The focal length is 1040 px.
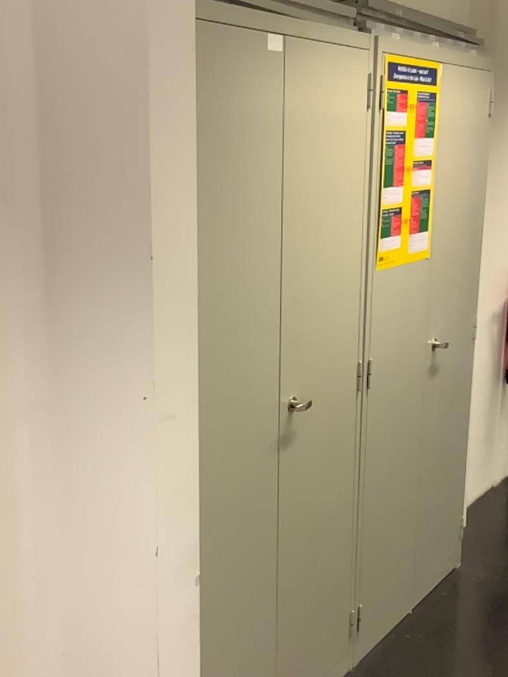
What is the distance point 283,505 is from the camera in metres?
2.77

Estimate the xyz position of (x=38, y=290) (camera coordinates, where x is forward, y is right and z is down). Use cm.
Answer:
(208, -43, -10)

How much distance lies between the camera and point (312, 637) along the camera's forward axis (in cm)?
300

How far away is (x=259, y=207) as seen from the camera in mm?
2487

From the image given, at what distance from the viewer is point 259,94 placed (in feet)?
8.03

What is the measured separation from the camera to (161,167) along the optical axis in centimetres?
200

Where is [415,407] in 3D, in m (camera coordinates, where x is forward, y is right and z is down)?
(3.50, 0.54, 0.23)

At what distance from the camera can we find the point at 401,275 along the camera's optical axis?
325 centimetres

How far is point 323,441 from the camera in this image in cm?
292

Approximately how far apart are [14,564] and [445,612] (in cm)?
197

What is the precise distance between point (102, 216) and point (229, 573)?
102cm

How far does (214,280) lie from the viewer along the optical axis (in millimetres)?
2400

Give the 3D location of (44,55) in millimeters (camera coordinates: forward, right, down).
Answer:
(2001, -395, -531)

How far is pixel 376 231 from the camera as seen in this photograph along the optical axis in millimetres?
3047
